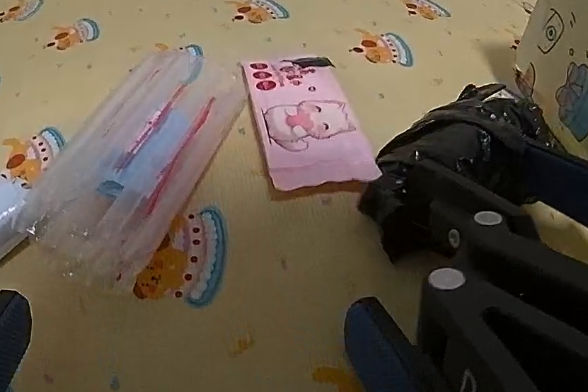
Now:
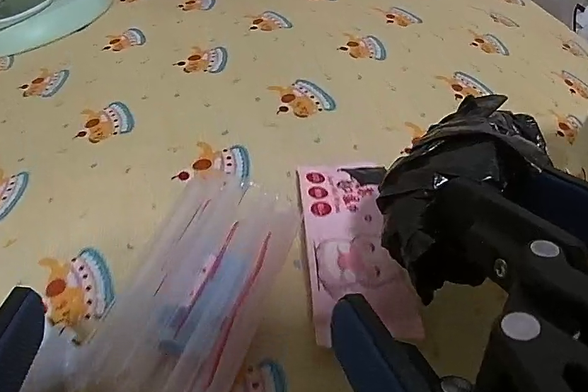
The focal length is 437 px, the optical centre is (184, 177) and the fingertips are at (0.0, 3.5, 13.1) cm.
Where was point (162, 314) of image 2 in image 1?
[105, 158]
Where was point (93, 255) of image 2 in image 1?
[52, 132]
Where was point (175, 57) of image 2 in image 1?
out of view
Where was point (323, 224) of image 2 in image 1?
[269, 96]
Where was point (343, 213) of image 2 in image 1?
[288, 86]
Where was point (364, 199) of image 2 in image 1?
[307, 76]
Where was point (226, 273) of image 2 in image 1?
[171, 126]
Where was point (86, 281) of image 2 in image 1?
[44, 154]
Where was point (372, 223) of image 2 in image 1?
[317, 93]
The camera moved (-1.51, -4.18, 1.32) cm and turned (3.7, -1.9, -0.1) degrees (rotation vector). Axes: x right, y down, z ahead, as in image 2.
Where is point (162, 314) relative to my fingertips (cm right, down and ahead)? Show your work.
Same point in image 1: (105, 158)
Lens distortion: small
Without the rotation = (105, 158) rotated by (-3.7, 1.9, 0.1) degrees = (120, 186)
Shift in y = 186 - 314 = -128 px
Pixels from centre = 186 - 177 = 9 px
Depth = (focal length * move down - pixels from centre * move ahead) / shift = (437 * (-4.18) - 9 * 1.32) / (-128) = (-1826.66 - 11.88) / (-128) = -1838.54 / (-128) = 14.4 cm
Right of the camera: about -0.8 cm
Down from the camera: about 4.7 cm
From the fingertips = (right, down, depth) - fingertips = (-0.8, 4.7, 14.4) - (0.0, 3.5, 13.1) = (-0.8, 1.2, 1.3) cm
Between the fingers? maybe
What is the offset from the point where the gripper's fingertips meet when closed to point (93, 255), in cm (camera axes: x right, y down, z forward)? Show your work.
Same point in image 1: (52, 132)
Lens distortion: small
Without the rotation = (52, 132) rotated by (-3.7, 1.9, 0.1) degrees = (68, 160)
Shift in y = 160 - 255 = -95 px
Pixels from centre = 160 - 177 = -17 px
Depth = (focal length * move down - pixels from centre * move ahead) / shift = (437 * (-4.18) - (-17) * 1.32) / (-95) = (-1826.66 - (-22.44)) / (-95) = -1804.22 / (-95) = 19.0 cm
Right of the camera: about -4.1 cm
Down from the camera: about 3.5 cm
From the fingertips = (right, down, depth) - fingertips = (-4.1, 3.5, 19.0) - (0.0, 3.5, 13.1) = (-4.1, 0.0, 5.9) cm
Between the fingers? no
